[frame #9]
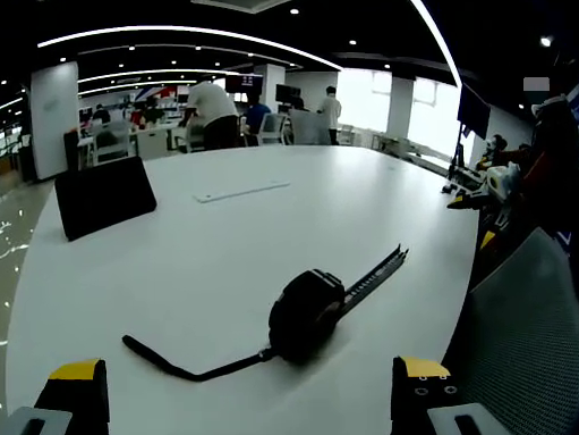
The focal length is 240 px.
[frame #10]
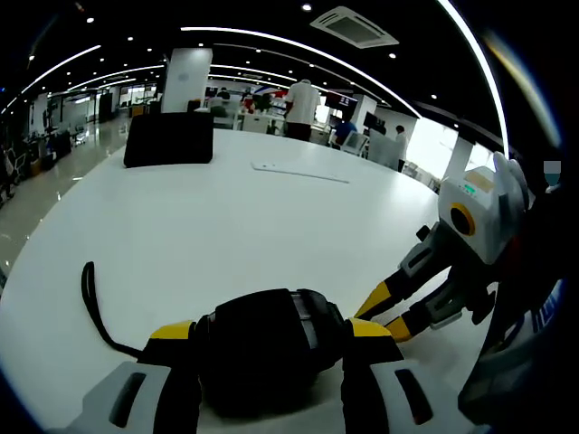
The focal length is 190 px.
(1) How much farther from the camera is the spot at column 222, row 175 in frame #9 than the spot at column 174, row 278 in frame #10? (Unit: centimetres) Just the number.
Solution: 59.8
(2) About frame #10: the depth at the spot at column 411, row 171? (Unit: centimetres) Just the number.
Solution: 423.0
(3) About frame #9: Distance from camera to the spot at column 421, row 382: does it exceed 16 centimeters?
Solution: No
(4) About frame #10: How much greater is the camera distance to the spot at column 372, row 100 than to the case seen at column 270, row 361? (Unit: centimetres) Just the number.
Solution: 463.8
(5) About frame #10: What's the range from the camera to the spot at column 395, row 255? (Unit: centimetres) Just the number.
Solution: 28.8
